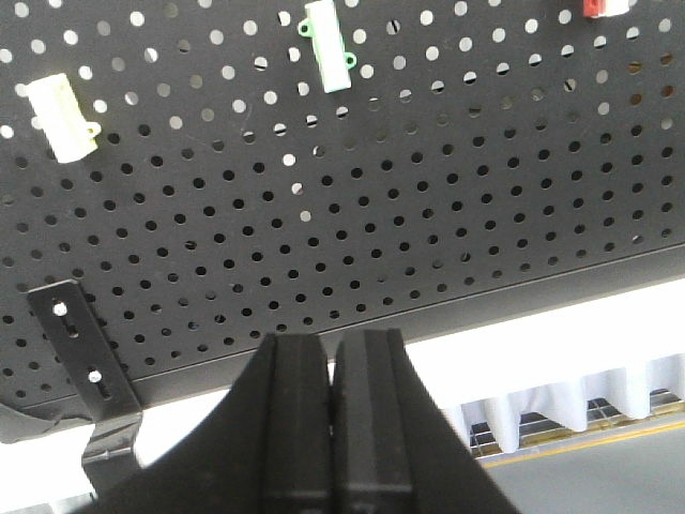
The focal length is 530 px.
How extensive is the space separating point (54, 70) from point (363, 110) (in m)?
0.145

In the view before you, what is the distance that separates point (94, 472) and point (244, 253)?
14.8cm

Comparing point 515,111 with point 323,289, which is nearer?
point 515,111

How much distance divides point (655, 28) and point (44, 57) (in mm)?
289

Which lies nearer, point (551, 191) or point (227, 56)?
point (227, 56)

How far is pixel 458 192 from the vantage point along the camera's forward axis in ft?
0.917

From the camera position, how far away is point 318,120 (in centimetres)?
26.0

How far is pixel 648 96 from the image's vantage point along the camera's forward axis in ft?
0.879

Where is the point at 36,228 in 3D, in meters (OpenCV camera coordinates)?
(-0.151, -0.003, 0.272)

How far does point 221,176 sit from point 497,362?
0.181m

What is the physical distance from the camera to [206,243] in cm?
28.0

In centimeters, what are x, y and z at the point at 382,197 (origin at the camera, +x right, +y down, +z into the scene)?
(2.7, -1.9, 27.8)

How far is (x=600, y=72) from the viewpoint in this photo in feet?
0.868

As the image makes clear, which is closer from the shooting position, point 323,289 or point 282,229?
point 282,229

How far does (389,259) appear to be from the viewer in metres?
0.292

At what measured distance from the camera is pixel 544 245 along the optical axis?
295mm

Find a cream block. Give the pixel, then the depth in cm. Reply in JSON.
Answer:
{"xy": [60, 119], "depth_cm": 23.5}

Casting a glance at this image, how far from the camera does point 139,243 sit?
27.8 centimetres
